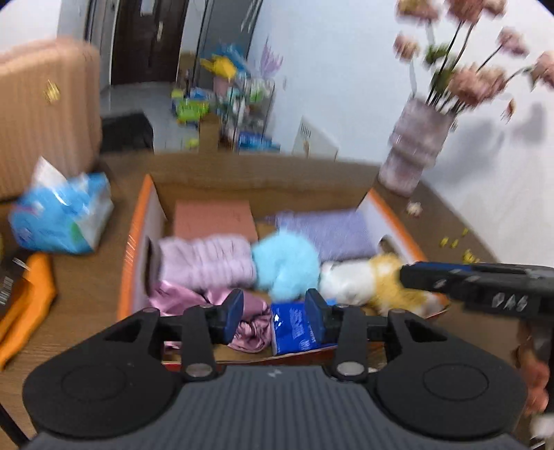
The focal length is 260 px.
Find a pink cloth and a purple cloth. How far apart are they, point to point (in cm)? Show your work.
Pink cloth: pixel (172, 299), depth ≈ 20.5 cm
Purple cloth: pixel (220, 260), depth ≈ 25.6 cm
Difference in the image plane ≈ 4.4 cm
Depth difference = 25.6 − 20.5 = 5.1 cm
Distance = √(difference in the image plane² + depth difference²) = √(4.4² + 5.1²) = 6.7 cm
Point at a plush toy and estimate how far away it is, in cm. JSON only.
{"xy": [356, 283], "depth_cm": 26.7}
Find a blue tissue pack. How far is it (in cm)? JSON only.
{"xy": [293, 335], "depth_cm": 20.1}
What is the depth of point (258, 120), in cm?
190.6
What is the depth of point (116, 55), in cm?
283.1
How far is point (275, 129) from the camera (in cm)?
176.7
